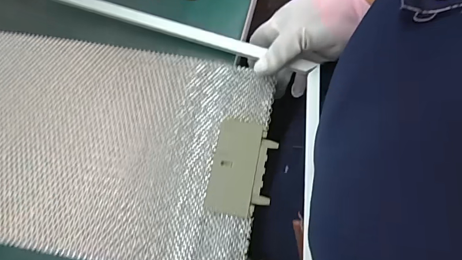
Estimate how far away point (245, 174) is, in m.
0.325
